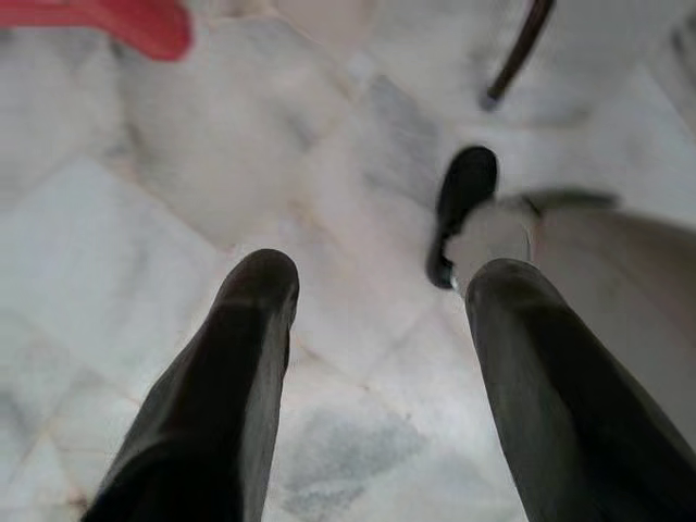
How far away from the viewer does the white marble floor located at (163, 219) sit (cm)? 64.0 centimetres.
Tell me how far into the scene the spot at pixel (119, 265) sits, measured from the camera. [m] 0.657 metres.
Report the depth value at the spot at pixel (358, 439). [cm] 66.7 centimetres.
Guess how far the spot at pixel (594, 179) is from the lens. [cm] 57.9 centimetres.
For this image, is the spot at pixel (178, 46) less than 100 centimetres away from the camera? Yes.
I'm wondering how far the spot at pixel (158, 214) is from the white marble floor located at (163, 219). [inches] 0.4 inches.
